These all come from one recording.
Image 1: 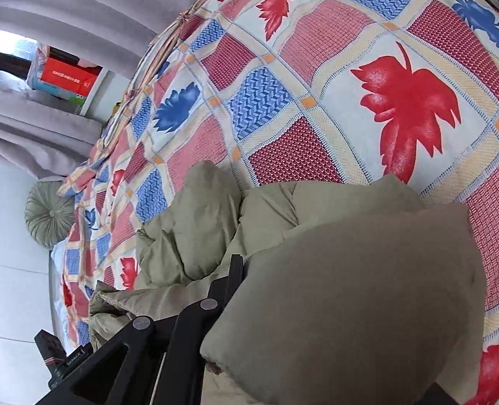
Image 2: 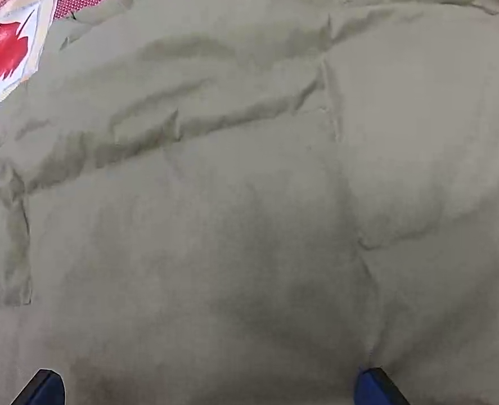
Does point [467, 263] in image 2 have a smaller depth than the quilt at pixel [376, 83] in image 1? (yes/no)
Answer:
Yes
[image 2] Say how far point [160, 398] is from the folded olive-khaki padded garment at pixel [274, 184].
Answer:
Approx. 10.0 cm
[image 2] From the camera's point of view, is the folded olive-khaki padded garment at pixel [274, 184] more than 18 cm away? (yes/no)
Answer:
No
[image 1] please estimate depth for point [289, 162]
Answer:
Approx. 24.4 cm
